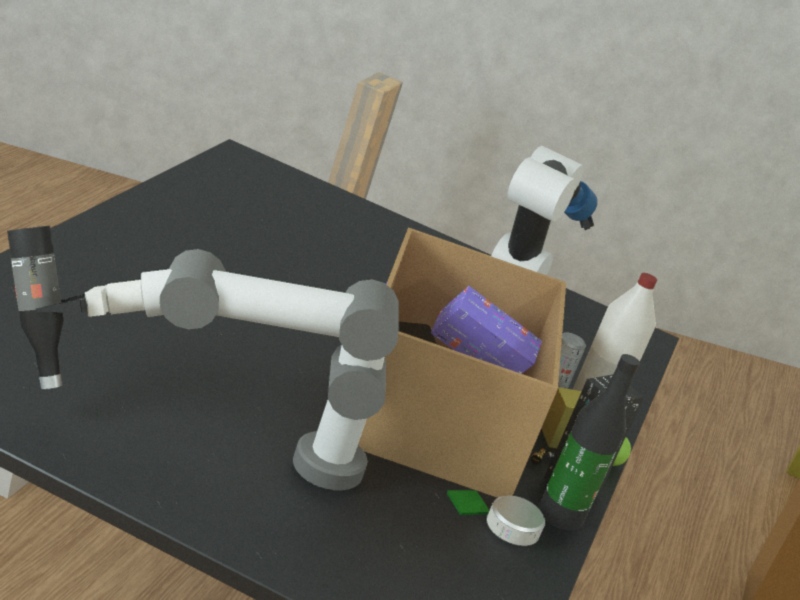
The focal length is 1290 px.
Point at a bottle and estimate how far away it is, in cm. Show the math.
Location: (38, 295)
Opposite edges: (28, 228), (51, 387)
Size in pixels = √((51 - 28)² + (387 - 228)²) = 161 px
Actual size ≈ 23.1 cm
Depth = focal length · actual size / size in pixels = 1290 · 23.1 / 161 = 185.1 cm
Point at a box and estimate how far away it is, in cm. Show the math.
Location: (486, 332)
Opposite edges: (445, 306), (528, 368)
Size in pixels = √((528 - 445)² + (368 - 306)²) = 104 px
Actual size ≈ 17.8 cm
Depth = focal length · actual size / size in pixels = 1290 · 17.8 / 104 = 220.8 cm
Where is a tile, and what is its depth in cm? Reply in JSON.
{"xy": [468, 502], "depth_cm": 201.0}
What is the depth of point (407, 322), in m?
2.325
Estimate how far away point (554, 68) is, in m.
4.567
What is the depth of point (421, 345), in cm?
196.0
